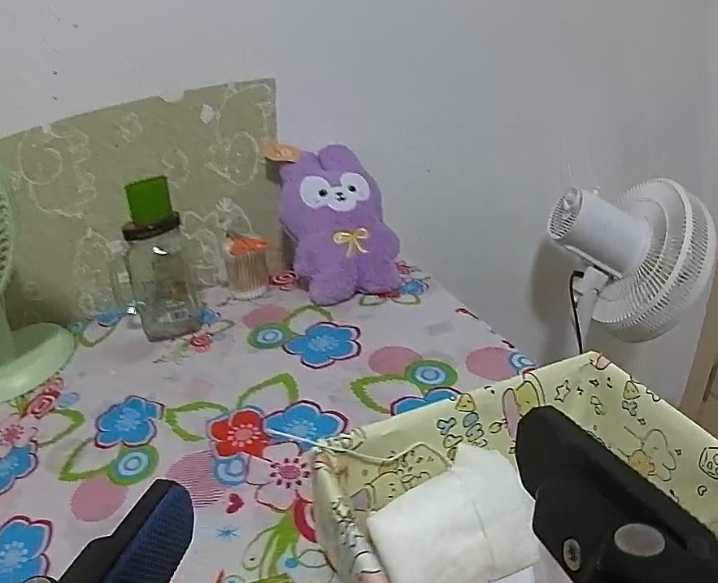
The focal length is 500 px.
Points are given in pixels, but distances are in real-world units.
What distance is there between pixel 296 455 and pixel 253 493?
0.165 feet

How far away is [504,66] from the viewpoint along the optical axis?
741 millimetres

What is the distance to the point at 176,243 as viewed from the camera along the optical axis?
555mm

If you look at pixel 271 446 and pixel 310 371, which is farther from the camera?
pixel 310 371

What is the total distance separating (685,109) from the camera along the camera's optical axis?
88.4 cm

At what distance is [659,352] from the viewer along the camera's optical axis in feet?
3.749

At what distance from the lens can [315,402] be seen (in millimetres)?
444

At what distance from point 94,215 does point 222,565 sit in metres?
0.526

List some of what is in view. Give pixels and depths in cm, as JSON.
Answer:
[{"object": "purple plush", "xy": [339, 225], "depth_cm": 62.1}, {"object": "green lid", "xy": [148, 202], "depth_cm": 52.8}, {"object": "floral tablecloth", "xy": [229, 392], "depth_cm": 46.8}, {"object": "box", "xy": [659, 432], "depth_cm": 24.5}, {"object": "small jar", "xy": [245, 266], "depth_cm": 64.3}, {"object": "white floor fan", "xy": [635, 262], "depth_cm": 71.9}]

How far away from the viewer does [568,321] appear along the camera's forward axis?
39.26 inches

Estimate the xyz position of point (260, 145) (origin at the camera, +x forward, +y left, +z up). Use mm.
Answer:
(675, 139, 206)

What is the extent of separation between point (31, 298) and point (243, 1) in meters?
0.511

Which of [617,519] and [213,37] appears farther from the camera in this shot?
[213,37]

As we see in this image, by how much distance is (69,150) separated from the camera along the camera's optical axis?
58.2 cm

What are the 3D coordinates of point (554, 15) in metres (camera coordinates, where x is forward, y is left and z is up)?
(0.726, -0.323, 0.489)

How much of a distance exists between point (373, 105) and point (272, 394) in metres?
0.455

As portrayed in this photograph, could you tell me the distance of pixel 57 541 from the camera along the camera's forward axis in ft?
0.979
